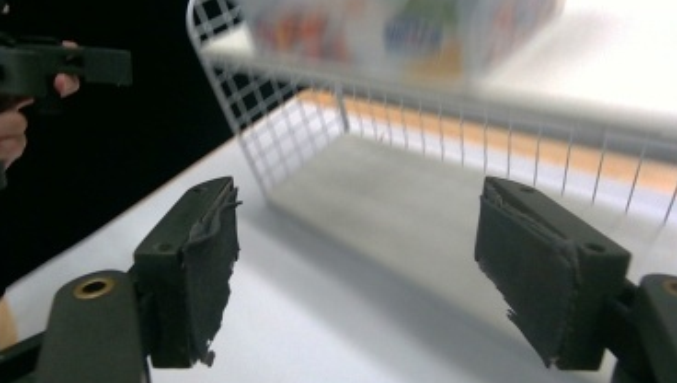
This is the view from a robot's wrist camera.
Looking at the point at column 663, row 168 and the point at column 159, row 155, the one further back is the point at column 159, row 155.
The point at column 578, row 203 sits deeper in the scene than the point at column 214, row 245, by 29.3 centimeters.
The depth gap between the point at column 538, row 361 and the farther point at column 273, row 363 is 4.8 centimeters.
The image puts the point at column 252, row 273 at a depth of 41.5 centimeters.
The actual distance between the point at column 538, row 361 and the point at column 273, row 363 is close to 20.2 centimeters.
